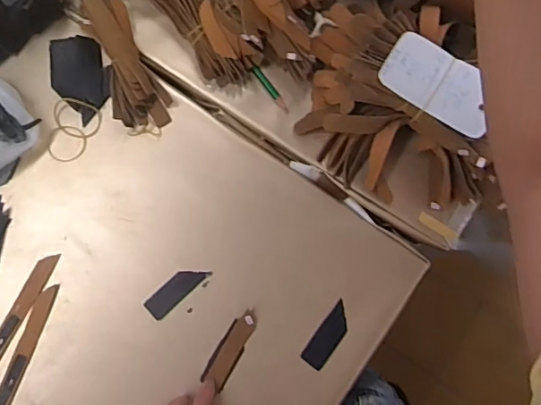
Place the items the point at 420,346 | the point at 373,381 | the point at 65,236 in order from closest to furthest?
the point at 65,236
the point at 373,381
the point at 420,346

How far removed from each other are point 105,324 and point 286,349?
174 millimetres

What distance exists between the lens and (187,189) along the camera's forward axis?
50.2 cm

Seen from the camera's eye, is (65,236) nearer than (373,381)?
Yes

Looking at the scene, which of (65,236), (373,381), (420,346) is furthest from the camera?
(420,346)

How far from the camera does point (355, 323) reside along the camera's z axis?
502 mm

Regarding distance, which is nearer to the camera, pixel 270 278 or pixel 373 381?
pixel 270 278

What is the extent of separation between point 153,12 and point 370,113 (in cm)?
24.5

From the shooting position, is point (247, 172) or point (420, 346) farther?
point (420, 346)

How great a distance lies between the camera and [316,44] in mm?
505

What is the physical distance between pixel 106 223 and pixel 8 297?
11.6 centimetres

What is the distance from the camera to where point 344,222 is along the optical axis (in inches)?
20.07

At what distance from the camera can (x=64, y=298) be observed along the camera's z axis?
479 mm

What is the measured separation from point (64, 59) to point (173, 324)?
284 millimetres

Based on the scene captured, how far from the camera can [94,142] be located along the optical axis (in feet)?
1.63

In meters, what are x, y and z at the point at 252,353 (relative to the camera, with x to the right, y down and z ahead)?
(-0.019, 0.142, 0.490)

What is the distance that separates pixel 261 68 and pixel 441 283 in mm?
753

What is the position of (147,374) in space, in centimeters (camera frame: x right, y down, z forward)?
(-11.7, 16.1, 47.8)

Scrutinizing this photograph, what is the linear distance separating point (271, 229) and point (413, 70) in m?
0.19

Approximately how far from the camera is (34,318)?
471 millimetres

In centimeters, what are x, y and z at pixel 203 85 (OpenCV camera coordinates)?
(-6.9, -12.1, 51.3)

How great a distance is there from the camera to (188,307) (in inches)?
19.22

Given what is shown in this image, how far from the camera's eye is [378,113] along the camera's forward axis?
19.08 inches
